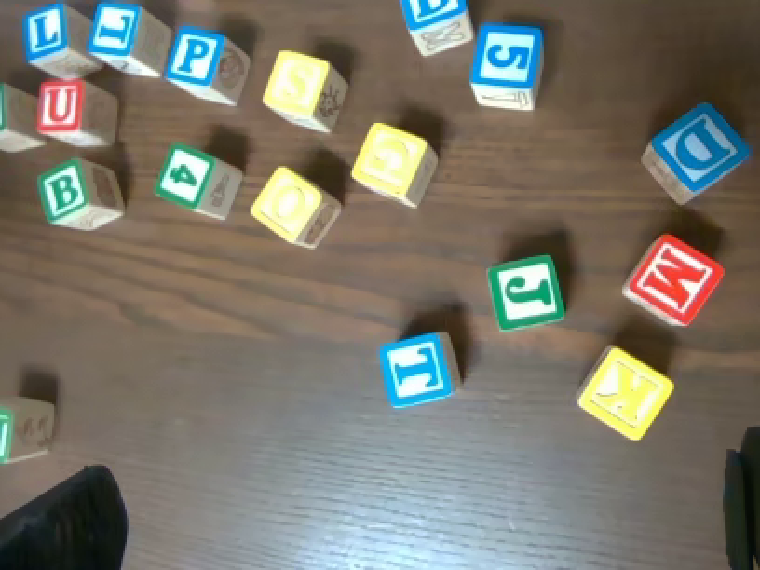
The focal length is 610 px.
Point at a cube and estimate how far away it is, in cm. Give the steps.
Location: (308, 86)
Opposite edges: (271, 79), (342, 103)
Size in pixels = sqrt((342 - 271)**2 + (103 - 79)**2) = 75 px
Real size ~ 3.9 cm
Distance from the camera = focal length * real size / size in pixels = 610 * 3.9 / 75 = 31.7 cm
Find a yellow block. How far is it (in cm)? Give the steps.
Location: (626, 390)
Opposite edges: (593, 374), (656, 413)
Size in pixels = sqrt((656 - 593)**2 + (413 - 374)**2) = 74 px
Real size ~ 3.1 cm
Distance from the camera = focal length * real size / size in pixels = 610 * 3.1 / 74 = 25.6 cm
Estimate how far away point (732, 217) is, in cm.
28.3
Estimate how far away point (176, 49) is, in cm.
32.9
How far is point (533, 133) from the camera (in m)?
0.31
